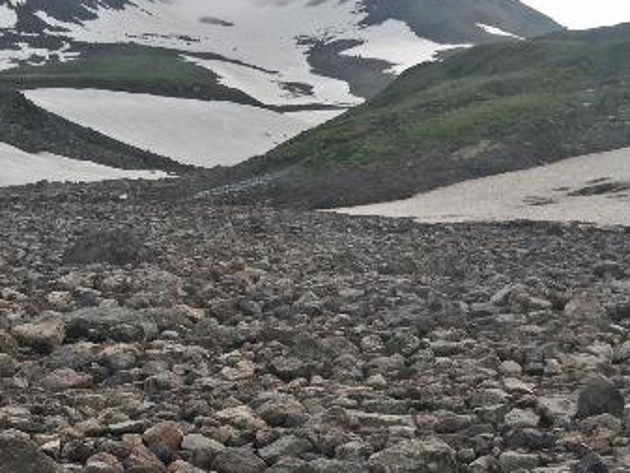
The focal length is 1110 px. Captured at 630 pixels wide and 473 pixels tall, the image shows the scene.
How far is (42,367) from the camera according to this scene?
9.87 metres

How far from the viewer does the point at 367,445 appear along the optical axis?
24.4 ft

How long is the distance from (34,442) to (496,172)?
33518 mm

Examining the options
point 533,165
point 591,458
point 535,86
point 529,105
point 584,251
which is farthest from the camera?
point 535,86

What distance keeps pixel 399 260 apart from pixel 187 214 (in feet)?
41.6

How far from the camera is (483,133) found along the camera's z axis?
45.8 m

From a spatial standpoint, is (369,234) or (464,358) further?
(369,234)

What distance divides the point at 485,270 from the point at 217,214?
14522 mm

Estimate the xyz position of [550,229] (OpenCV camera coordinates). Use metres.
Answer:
(5.04, -0.15, 24.04)

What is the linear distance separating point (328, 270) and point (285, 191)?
2180 centimetres

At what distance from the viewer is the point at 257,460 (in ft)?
22.9

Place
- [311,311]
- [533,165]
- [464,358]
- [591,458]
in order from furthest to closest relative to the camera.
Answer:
[533,165]
[311,311]
[464,358]
[591,458]

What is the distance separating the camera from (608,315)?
13.0 m

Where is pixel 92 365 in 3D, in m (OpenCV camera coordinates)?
(-2.01, 1.17, 9.92)

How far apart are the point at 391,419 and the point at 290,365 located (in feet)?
6.77

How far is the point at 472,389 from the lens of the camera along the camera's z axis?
9.21 meters

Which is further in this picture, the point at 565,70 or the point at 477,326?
the point at 565,70

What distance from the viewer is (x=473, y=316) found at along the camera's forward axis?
42.4 ft

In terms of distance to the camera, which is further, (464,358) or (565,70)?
(565,70)

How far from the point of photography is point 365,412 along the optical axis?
847cm

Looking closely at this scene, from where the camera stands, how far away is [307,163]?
46.6 meters

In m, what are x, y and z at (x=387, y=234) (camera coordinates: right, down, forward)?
(1.57, -0.03, 24.21)

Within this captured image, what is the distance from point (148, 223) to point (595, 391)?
19.1 m
